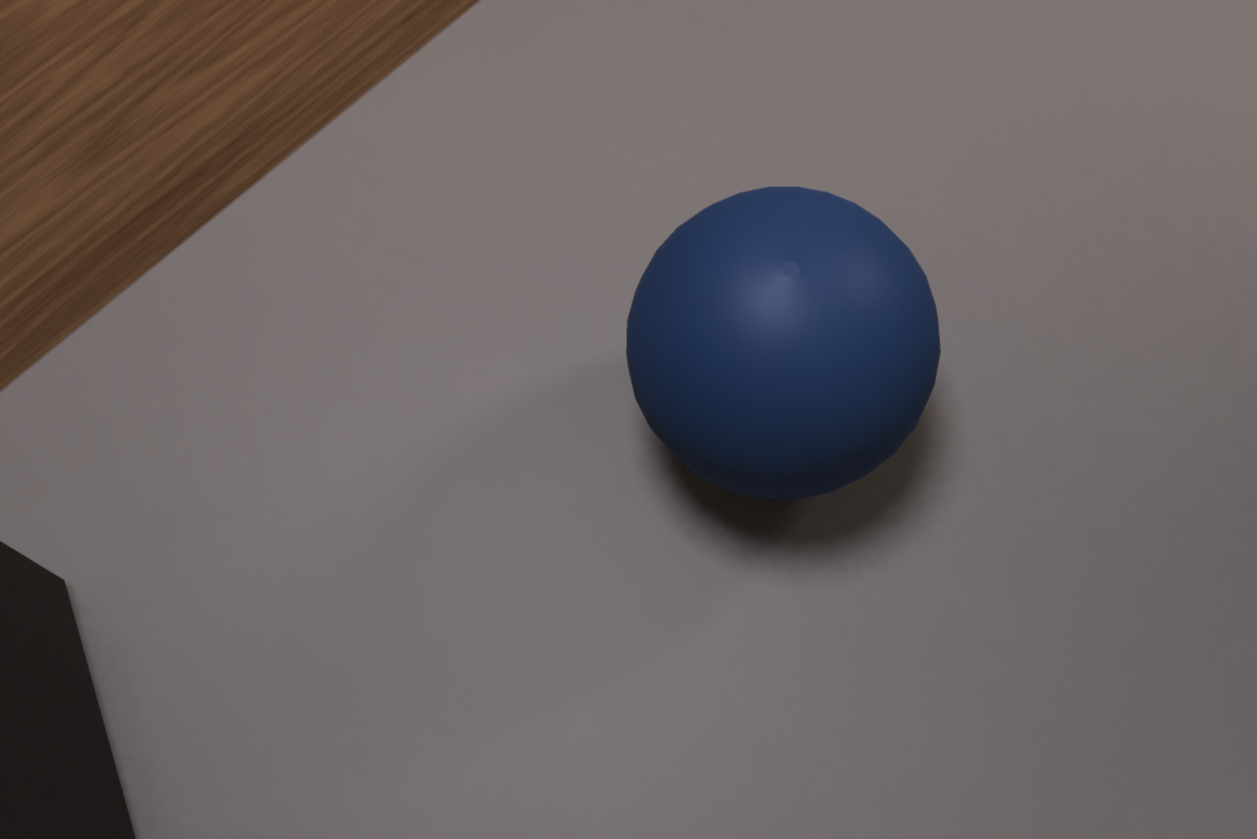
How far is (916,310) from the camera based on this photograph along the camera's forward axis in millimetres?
268

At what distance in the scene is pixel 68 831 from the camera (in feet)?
0.839

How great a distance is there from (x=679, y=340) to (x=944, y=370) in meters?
0.086

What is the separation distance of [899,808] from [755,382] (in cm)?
9.8

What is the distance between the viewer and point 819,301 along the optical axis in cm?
25.7

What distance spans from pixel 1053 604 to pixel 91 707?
0.213 metres

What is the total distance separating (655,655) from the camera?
29.9cm

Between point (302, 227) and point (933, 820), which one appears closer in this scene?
point (933, 820)

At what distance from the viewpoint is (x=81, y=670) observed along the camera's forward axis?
29.8cm

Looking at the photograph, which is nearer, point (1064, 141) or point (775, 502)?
point (775, 502)

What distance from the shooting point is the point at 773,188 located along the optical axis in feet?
0.923

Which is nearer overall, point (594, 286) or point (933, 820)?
point (933, 820)

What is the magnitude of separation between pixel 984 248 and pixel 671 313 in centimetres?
10.6

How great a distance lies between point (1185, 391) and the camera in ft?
1.039

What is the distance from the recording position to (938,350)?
279 millimetres

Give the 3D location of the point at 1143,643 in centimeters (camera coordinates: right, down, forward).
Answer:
(11.3, 4.9, 29.5)

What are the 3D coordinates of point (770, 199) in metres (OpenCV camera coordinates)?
(0.029, -0.044, 0.273)
